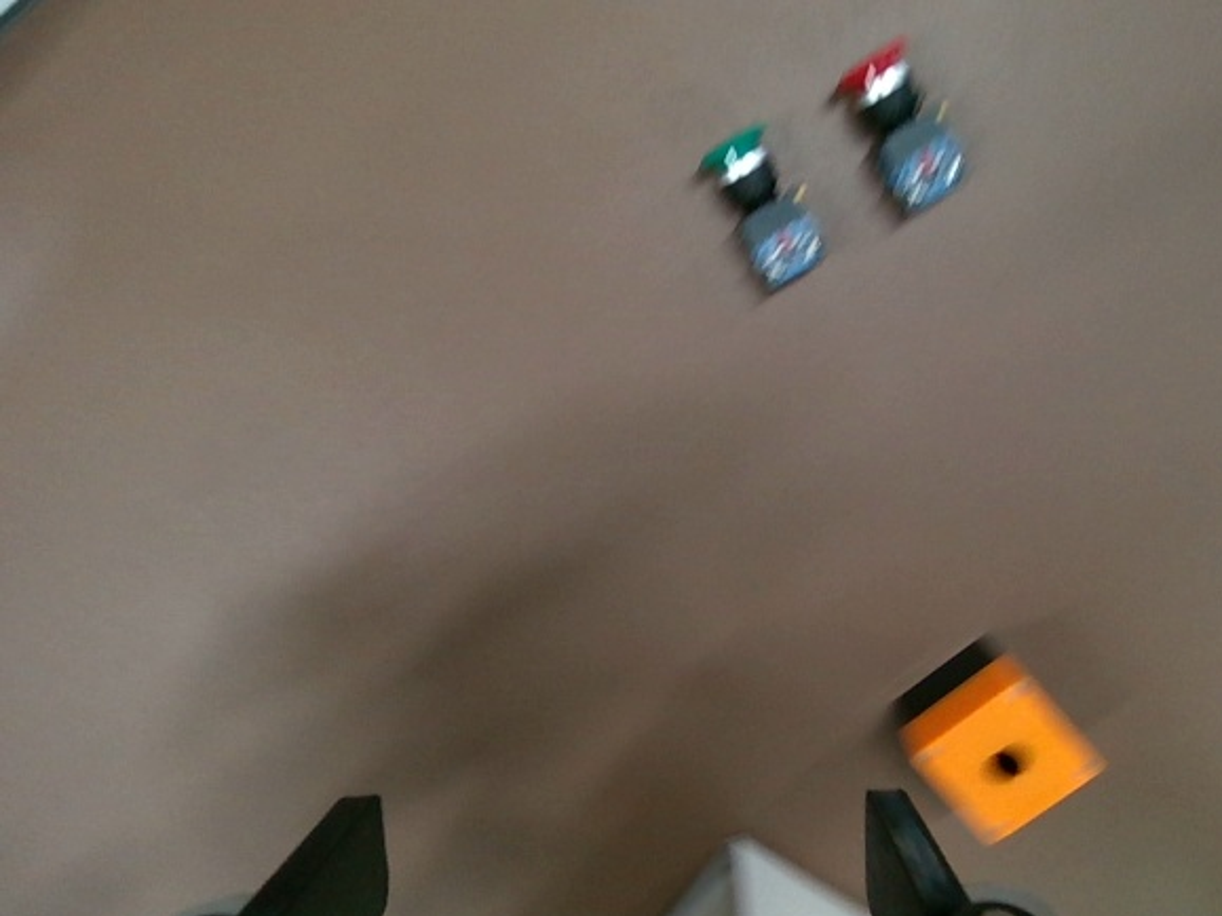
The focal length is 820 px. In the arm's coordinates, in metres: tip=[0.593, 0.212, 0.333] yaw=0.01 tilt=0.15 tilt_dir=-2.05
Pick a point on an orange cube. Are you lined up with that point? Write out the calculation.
Orange cube: at (986, 737)
Where the gripper would land: (695, 472)
Offset right in the image: about 0.167 m
Offset up in the image: about -0.141 m
Image right, in the arm's axes = (cos(yaw), sin(yaw)) = (cos(0.01), sin(0.01)) = (1.000, 0.010)
Image up, in the arm's axes = (-sin(yaw), cos(yaw)) = (-0.010, 1.000)
Move = offset right * image right + offset up * image up = 0.167 * (1.000, 0.010) + (-0.141) * (-0.010, 1.000) = (0.168, -0.139) m
Goal = tip + move = (0.593, 0.212) + (0.168, -0.139) = (0.761, 0.073) m
Length of the move = sqrt(0.168^2 + (-0.139)^2) = 0.218 m
Lined up (within 0.02 m)? 0.218 >= 0.02, so no
